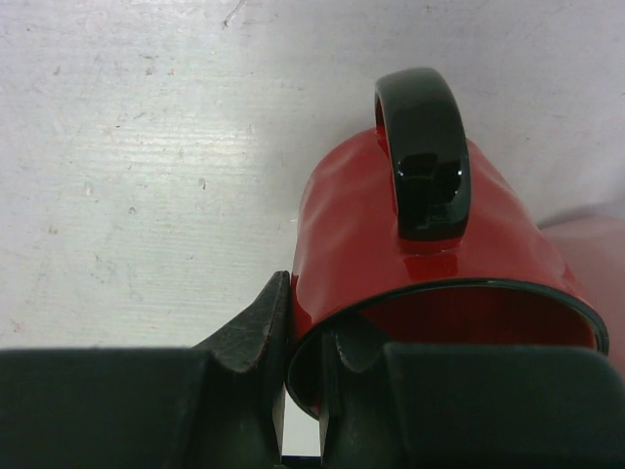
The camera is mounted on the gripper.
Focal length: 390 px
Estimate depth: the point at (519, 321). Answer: roughly 5.0 inches
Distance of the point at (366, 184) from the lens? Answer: roughly 4.5 inches
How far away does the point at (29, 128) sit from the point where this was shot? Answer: roughly 6.4 inches
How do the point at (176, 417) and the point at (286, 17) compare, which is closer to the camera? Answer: the point at (176, 417)
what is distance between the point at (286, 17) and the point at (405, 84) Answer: roughly 3.0 inches
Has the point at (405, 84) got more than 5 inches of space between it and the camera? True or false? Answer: false
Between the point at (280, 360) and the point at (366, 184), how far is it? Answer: roughly 2.2 inches
